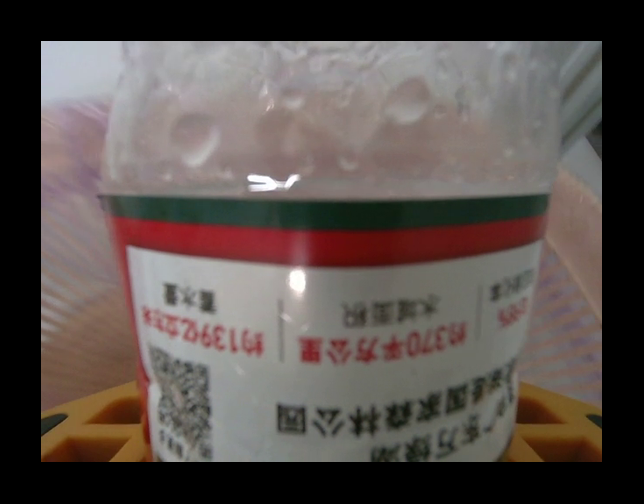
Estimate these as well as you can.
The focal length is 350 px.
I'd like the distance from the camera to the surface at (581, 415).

63 millimetres.

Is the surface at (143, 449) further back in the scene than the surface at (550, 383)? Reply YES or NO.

NO.

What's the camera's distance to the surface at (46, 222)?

133 millimetres.

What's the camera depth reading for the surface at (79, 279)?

162 millimetres.

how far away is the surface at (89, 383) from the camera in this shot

205 millimetres.

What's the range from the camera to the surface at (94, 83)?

247 millimetres.

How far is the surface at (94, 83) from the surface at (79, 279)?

166 millimetres.

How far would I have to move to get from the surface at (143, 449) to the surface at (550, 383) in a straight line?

139 millimetres.

